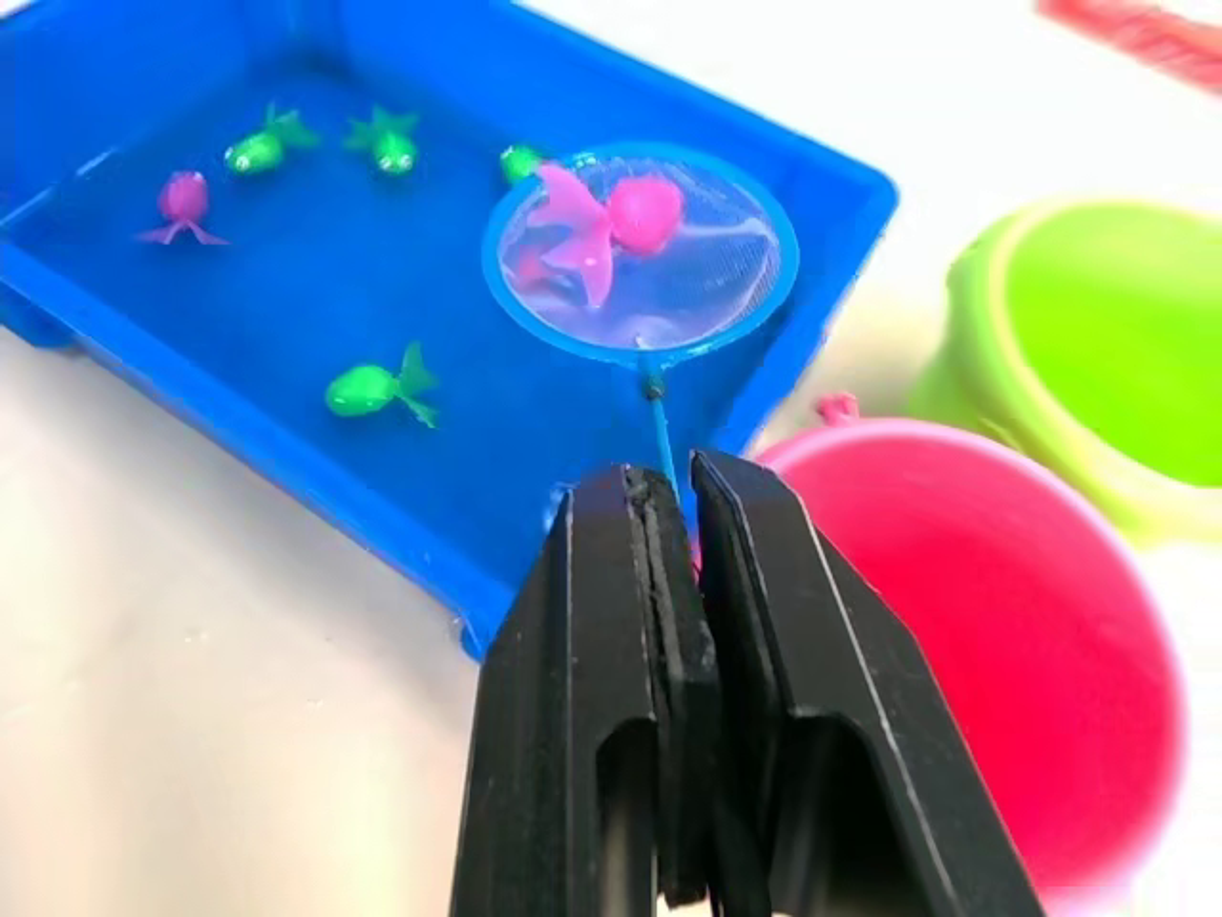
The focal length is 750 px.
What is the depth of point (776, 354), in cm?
21.2
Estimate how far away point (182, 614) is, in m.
0.240
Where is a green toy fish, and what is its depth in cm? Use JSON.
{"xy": [388, 142], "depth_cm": 31.7}
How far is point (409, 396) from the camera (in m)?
0.264
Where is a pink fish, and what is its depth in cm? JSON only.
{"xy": [184, 195], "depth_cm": 28.9}
